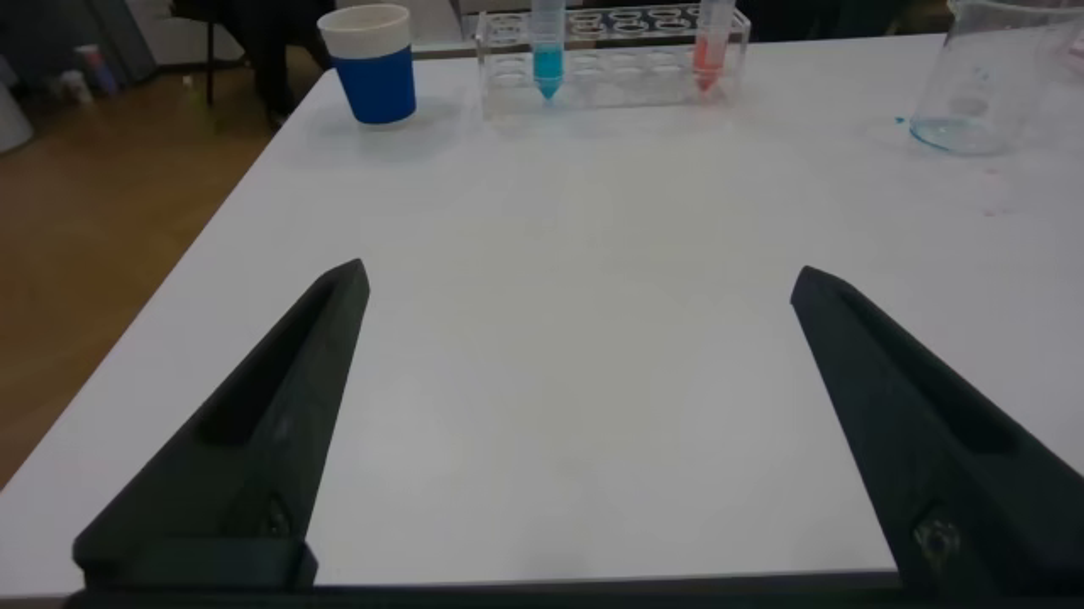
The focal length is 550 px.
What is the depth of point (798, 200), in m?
0.391
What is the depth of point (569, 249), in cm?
36.1
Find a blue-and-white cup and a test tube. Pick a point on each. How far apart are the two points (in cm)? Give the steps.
Blue-and-white cup: at (366, 31), depth ≈ 43.6 cm
Test tube: at (547, 58), depth ≈ 48.7 cm
Offset across the image ≈ 14.7 cm
Depth offset = 48.7 - 43.6 = 5.1 cm
Total distance = √(offset across the image² + depth offset²) = √(14.7² + 5.1²) = 15.6 cm
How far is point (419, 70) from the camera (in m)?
0.610
